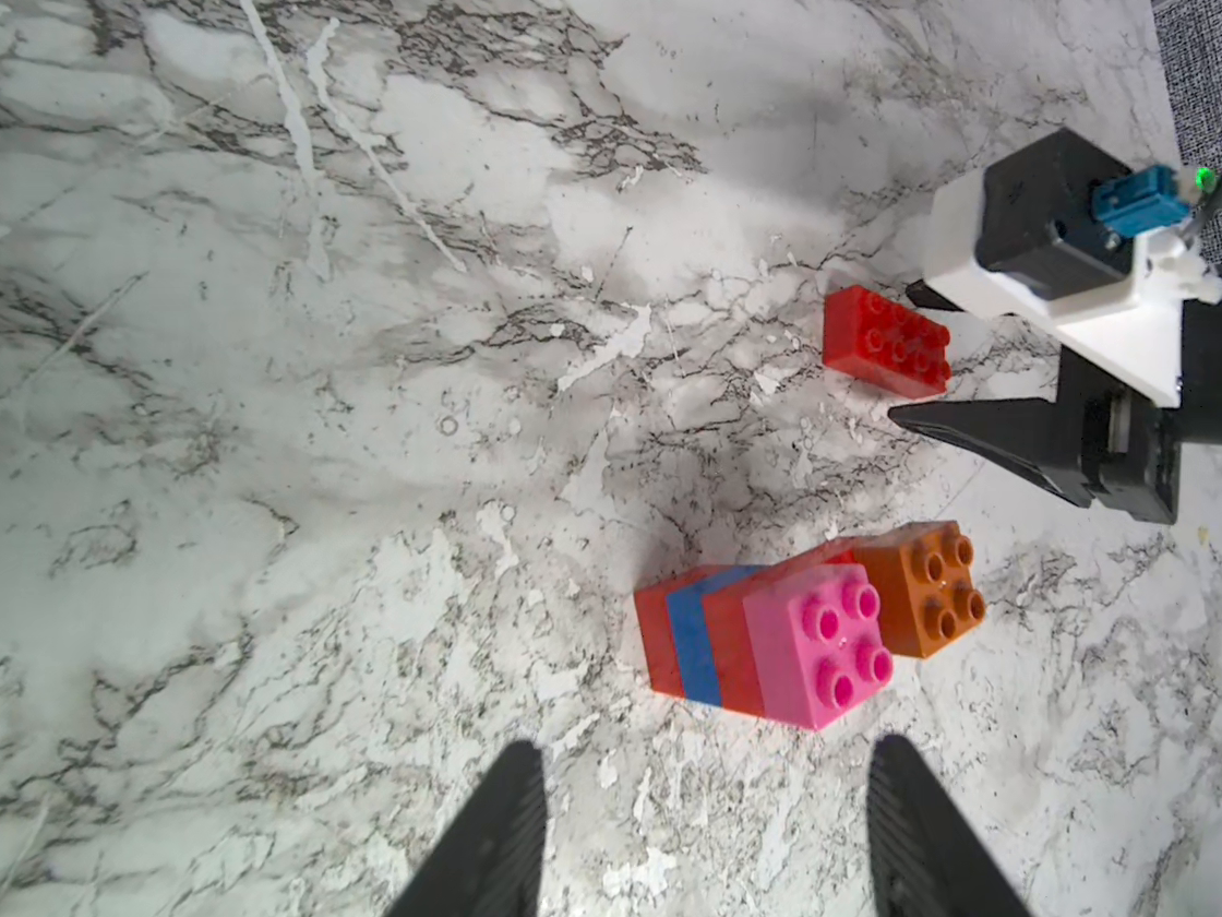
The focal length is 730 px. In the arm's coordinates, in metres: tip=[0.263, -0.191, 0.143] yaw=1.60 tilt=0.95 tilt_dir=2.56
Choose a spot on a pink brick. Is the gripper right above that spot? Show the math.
Pink brick: pixel (822, 658)
Spot straight below the gripper: (697, 770)
Gap right in the picture ≈ 0.084 m
Gap up in the picture ≈ 0.002 m
Picture right, in the arm's axes = (cos(yaw), sin(yaw)) = (cos(1.60), sin(1.60)) = (-0.029, 1.000)
Picture up, in the arm's axes = (-sin(yaw), cos(yaw)) = (-1.000, -0.029)
Move = gap right * picture right + gap up * picture up = 0.084 * (-0.029, 1.000) + 0.002 * (-1.000, -0.029) = (-0.004, 0.084) m
Goal = tip + move = (0.263, -0.191) + (-0.004, 0.084) = (0.259, -0.107) m
Length of the move = sqrt((-0.004)^2 + 0.084^2) = 0.084 m
Lined up (within 0.02 m)? 0.084 >= 0.02, so no
